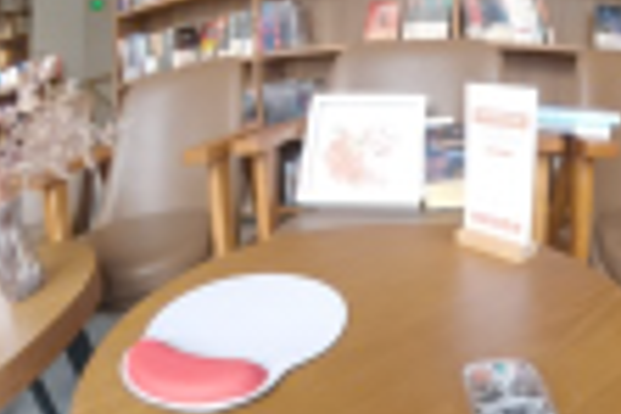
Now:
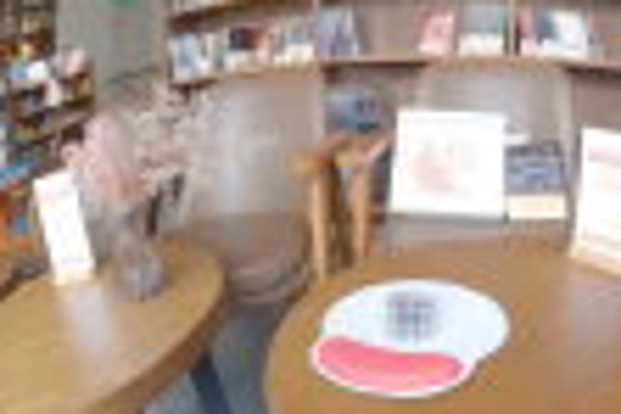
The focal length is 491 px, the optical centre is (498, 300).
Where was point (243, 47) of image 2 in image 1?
[189, 45]
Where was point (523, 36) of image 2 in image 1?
[468, 20]
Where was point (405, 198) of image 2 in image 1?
[316, 189]
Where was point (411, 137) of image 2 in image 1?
[324, 123]
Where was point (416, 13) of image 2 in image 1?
[362, 3]
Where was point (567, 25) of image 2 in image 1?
[517, 8]
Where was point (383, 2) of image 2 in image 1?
out of view
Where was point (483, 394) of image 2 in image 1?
[275, 413]
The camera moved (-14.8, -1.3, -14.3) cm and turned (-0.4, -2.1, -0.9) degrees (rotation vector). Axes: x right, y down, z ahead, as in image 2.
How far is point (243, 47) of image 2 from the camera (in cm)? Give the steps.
Same point in image 1: (189, 45)
Lens distortion: too large to triangulate
Estimated depth ≈ 196.6 cm
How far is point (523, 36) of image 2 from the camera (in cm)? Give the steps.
Same point in image 1: (468, 20)
Lens distortion: too large to triangulate
Estimated depth ≈ 195.4 cm
